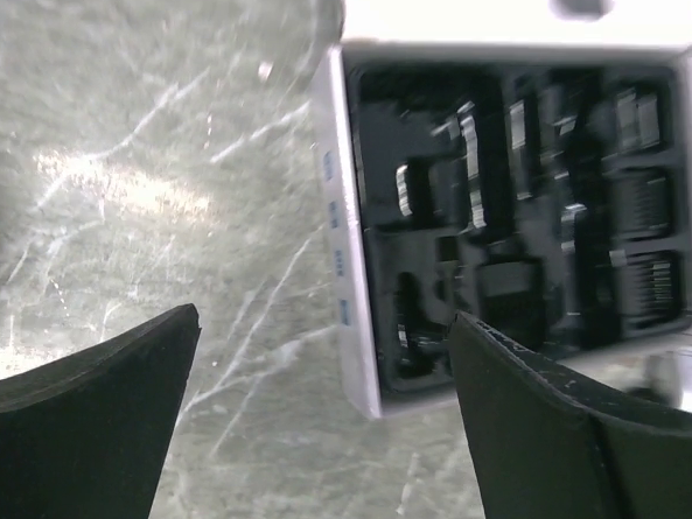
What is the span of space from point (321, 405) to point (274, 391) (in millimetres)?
34

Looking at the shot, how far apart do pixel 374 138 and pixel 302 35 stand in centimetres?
8.3

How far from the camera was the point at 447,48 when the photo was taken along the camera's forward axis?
0.866 ft

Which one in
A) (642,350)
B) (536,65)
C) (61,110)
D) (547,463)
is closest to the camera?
(547,463)

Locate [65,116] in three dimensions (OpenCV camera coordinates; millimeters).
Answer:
(-161, -83, 260)

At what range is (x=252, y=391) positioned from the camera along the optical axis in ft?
0.959

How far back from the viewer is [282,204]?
29.7 cm

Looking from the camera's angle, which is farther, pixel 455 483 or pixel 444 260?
pixel 455 483

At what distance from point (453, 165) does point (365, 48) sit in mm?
102

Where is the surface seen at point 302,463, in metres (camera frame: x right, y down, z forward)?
(-0.029, 0.137, 0.302)

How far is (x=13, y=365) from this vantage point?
252 mm

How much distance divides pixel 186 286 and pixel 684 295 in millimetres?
344

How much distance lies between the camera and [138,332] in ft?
0.378

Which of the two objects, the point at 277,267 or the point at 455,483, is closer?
the point at 277,267

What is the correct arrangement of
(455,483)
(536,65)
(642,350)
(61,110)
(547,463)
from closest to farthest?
(547,463)
(61,110)
(536,65)
(642,350)
(455,483)

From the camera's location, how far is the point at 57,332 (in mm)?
259

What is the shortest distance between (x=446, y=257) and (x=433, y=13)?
0.459ft

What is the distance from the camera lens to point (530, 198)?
0.297 metres

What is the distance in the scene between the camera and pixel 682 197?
325 millimetres

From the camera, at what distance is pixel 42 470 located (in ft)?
0.241

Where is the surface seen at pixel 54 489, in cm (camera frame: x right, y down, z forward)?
(-5.0, 4.0, 7.6)

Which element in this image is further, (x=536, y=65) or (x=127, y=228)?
(x=536, y=65)

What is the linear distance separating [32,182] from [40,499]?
237mm
